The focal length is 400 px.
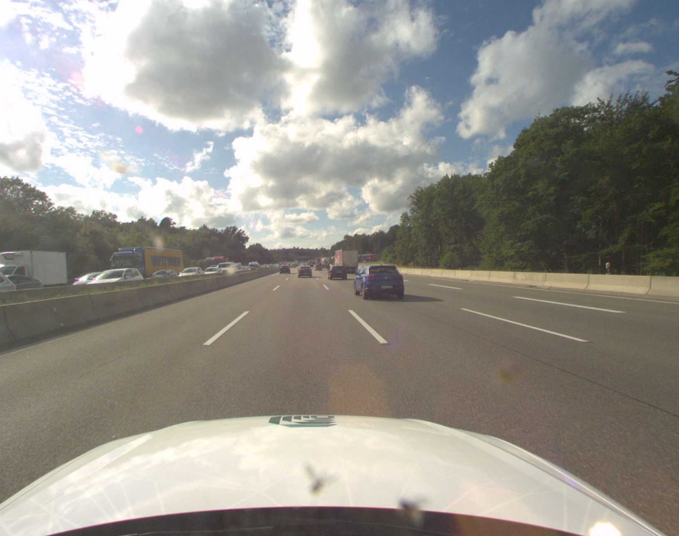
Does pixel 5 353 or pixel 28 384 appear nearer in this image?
pixel 28 384

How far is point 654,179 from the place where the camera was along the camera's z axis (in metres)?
52.3

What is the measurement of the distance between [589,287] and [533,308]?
962 centimetres

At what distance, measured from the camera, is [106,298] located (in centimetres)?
1219

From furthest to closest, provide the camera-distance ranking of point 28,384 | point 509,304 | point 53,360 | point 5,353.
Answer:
1. point 509,304
2. point 5,353
3. point 53,360
4. point 28,384

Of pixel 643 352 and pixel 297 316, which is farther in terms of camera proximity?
pixel 297 316

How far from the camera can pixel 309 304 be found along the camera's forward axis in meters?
15.9

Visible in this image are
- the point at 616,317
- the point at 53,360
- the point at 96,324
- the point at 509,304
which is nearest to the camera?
the point at 53,360

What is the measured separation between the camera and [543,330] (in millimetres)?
9329

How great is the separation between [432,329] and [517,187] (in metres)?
54.7

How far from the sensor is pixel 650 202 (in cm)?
5326

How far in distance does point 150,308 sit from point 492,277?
25116 millimetres

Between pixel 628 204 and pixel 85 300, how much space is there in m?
64.4

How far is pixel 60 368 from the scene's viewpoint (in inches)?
224

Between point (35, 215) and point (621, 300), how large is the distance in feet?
230

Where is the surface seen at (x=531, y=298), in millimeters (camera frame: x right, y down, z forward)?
(7555, 1218, 17106)

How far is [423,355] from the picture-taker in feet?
22.5

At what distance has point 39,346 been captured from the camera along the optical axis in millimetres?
7422

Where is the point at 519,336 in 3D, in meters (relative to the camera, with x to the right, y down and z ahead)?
(3.55, 1.36, 8.58)

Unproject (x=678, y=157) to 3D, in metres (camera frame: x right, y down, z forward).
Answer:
(36.07, -11.80, 47.61)

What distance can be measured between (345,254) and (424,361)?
2290 inches

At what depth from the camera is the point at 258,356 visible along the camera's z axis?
6651 millimetres

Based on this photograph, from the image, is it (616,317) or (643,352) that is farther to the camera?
(616,317)
